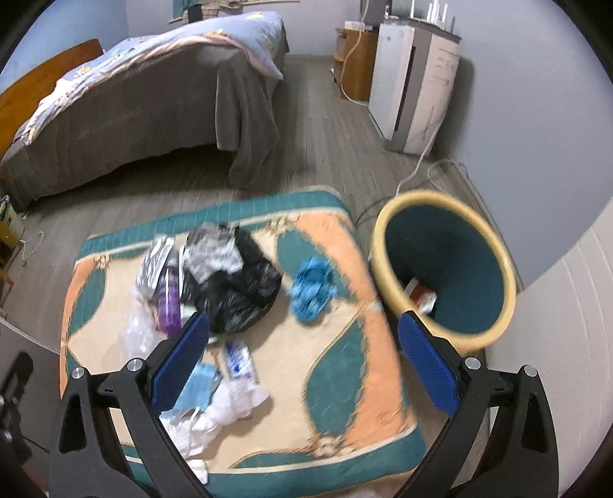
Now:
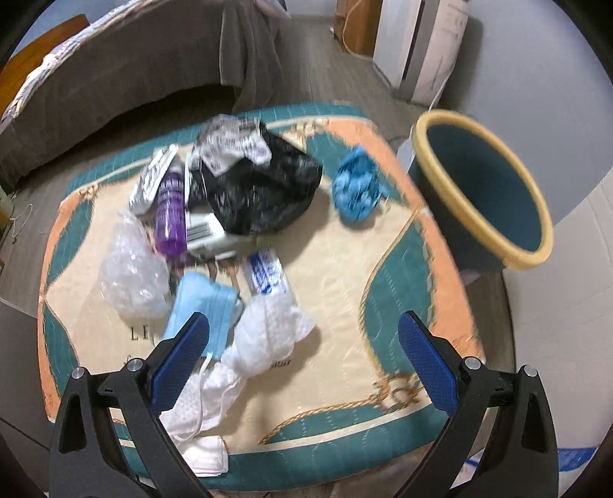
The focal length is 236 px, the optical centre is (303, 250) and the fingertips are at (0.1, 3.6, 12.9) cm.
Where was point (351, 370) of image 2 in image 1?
[293, 428]
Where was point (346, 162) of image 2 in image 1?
[301, 271]
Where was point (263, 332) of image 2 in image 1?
[229, 402]
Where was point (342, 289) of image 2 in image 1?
[291, 371]
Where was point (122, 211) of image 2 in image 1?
[131, 289]
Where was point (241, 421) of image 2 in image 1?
[217, 452]
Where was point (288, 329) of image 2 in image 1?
[246, 400]
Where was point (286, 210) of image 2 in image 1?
[251, 314]
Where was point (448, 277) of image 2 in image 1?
[382, 365]
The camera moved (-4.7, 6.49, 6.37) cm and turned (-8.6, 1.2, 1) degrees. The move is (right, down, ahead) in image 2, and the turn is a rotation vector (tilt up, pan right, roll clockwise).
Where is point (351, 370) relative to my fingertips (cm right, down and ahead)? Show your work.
In image 1: (293, 428)
Lens distortion: too large to triangulate
Depth by eye ≈ 15.3 cm
Right of the camera ≈ 3.5 cm
Down from the camera ≈ 8.7 cm
Offset = (right, down, depth) − fingertips = (3.5, 8.7, 15.3) − (0.1, 3.6, 12.9) = (3.4, 5.1, 2.4) cm
Between the fingers? no
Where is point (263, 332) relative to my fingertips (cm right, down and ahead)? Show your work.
In image 1: (229, 402)
Lens distortion: too large to triangulate
Depth by eye ≈ 13.2 cm
Right of the camera ≈ -2.4 cm
Down from the camera ≈ 4.9 cm
Offset = (right, down, depth) − fingertips = (-2.4, 4.9, 13.2) − (0.1, 3.6, 12.9) = (-2.5, 1.3, 0.3) cm
Between the fingers? maybe
